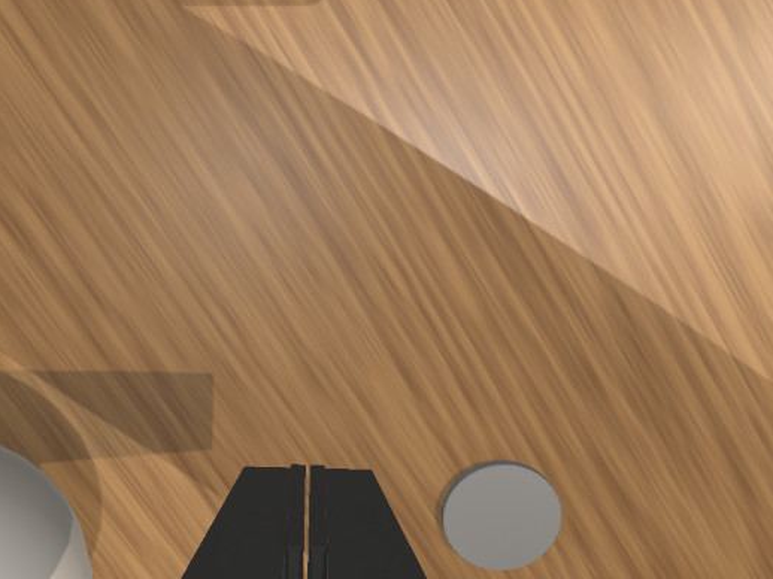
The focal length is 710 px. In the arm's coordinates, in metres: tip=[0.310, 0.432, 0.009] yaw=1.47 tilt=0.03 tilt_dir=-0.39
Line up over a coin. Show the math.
Coin: at (502, 515)
Where the gripper would land: (310, 401)
Offset right in the picture ~ 0.040 m
Offset up in the picture ~ -0.022 m
Picture right, in the arm's axes = (cos(yaw), sin(yaw)) = (cos(1.47), sin(1.47)) = (0.101, 0.995)
Picture up, in the arm's axes = (-sin(yaw), cos(yaw)) = (-0.995, 0.101)
Move = offset right * picture right + offset up * picture up = 0.040 * (0.101, 0.995) + (-0.022) * (-0.995, 0.101) = (0.026, 0.038) m
New position = tip + move = (0.310, 0.432) + (0.026, 0.038) = (0.336, 0.470) m
Length of the move = sqrt(0.026**2 + 0.038**2) = 0.046 m
Lined up already (within 0.02 m)? 0.046 >= 0.02, so no
